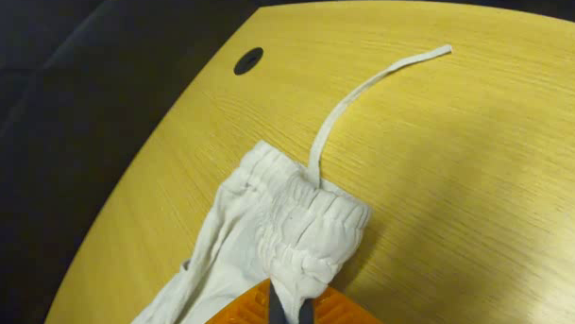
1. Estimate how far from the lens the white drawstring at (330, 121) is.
about 25.3 centimeters
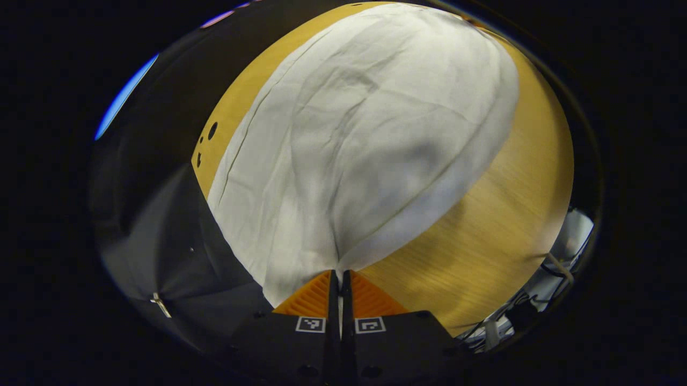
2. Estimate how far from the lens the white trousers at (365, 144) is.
about 14.3 centimeters
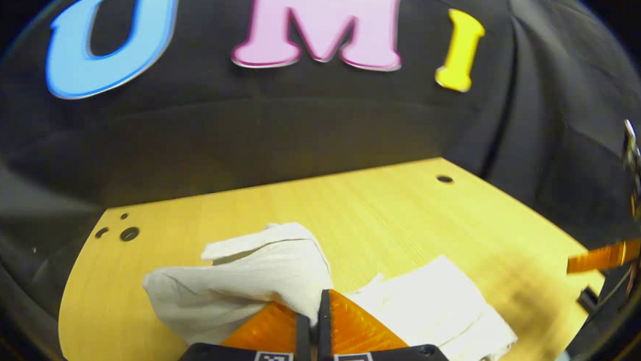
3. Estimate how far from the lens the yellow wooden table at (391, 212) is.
about 48.8 centimeters
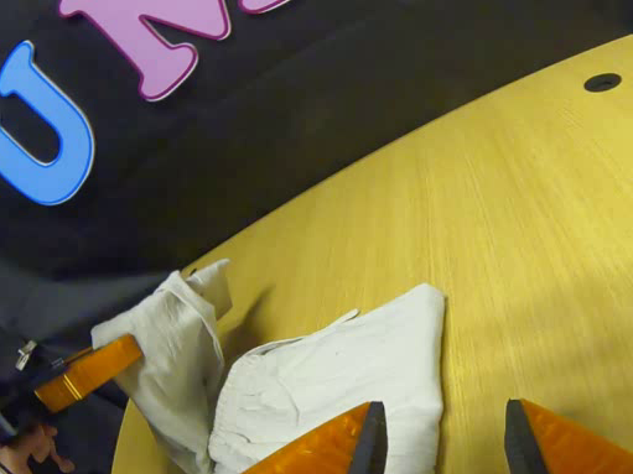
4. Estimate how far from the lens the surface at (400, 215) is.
about 49.0 centimeters
